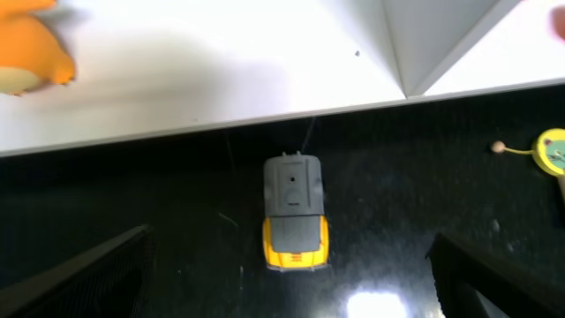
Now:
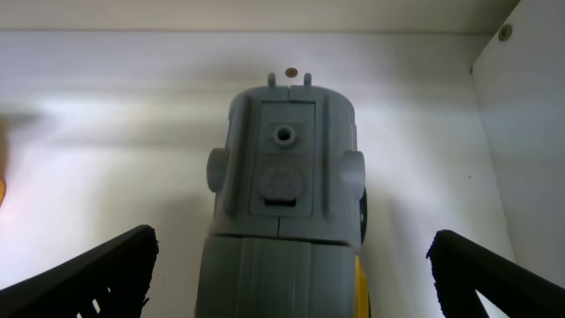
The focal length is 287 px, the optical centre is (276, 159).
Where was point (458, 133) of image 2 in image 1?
out of view
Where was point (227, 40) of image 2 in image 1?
out of view
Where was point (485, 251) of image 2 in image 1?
on the gripper
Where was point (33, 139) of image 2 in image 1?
[77, 26]
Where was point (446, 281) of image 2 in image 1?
on the gripper
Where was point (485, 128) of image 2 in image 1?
out of view
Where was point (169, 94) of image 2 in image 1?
out of view
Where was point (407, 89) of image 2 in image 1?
out of view
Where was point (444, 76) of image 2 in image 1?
out of view
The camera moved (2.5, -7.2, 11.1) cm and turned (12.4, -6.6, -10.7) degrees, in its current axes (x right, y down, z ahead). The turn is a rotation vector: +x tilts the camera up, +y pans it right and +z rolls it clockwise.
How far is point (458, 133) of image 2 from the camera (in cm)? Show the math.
In image 1: out of view, so can't triangulate
Depth by eye ≈ 15.2 cm
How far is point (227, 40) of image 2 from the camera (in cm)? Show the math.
In image 1: out of view, so can't triangulate
Depth by eye ≈ 19.3 cm
